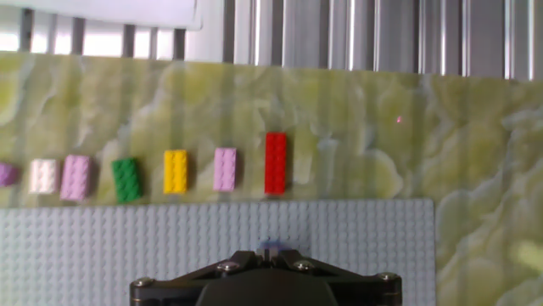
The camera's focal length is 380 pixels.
<question>What's the length of the vector from the white block at pixel (42, 177) to the ribbed metal worktop at pixel (383, 34)? In inches, please.</question>
<answer>About 11 inches apart.</answer>
<question>Estimate how far the yellow block at pixel (176, 171) lies from the red block at pixel (276, 163) in the physical scene. In inches, please.</question>
<answer>approx 3 inches</answer>
